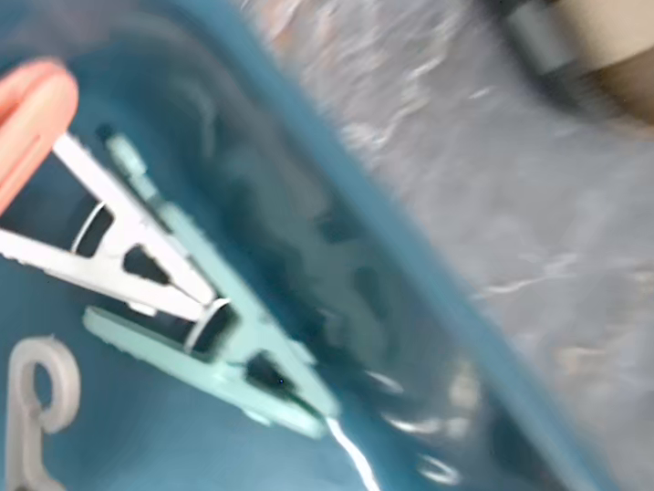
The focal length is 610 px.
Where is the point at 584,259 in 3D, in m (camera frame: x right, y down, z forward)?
(0.058, 0.002, 0.190)

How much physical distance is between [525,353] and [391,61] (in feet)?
0.25

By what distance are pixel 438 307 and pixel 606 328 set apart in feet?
0.31

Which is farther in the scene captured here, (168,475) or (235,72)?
(168,475)

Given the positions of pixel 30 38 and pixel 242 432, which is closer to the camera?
pixel 30 38

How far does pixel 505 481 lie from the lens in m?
0.13

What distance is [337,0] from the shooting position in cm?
17.7

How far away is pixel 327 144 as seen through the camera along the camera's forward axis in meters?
0.10

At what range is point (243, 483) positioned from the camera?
15.8cm

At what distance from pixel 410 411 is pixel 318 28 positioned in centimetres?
9.3

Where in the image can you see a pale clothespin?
(41, 420)

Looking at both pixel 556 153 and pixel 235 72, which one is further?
pixel 556 153

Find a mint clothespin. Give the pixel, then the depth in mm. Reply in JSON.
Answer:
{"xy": [220, 343], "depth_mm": 149}

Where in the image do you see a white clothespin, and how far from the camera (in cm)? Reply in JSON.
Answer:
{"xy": [104, 246], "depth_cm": 14.2}

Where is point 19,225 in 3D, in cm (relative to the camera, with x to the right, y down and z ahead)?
(-7.7, -0.4, 14.3)

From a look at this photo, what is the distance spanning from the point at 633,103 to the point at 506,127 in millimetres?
27

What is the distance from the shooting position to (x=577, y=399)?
7.36 inches

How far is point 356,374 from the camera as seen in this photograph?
15.6cm

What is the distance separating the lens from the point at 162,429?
15.3cm

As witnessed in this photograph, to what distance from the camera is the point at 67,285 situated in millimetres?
147
